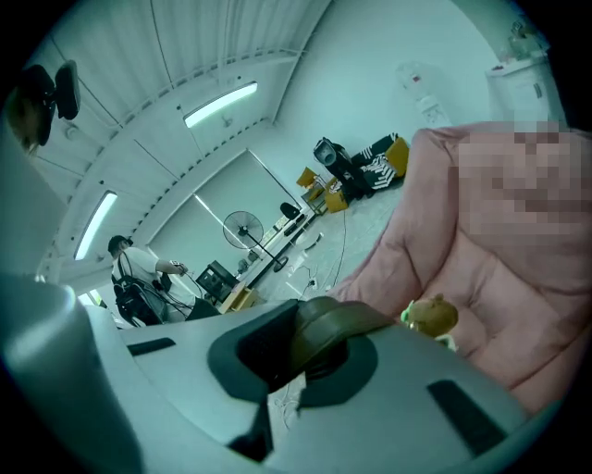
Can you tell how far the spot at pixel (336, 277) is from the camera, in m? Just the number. 1.389
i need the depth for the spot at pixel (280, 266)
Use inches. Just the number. 108.6
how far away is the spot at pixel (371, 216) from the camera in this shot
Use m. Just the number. 1.737
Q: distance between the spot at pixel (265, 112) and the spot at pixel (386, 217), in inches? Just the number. 142.4
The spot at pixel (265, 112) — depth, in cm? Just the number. 277.3
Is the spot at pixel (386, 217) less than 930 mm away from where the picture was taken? no
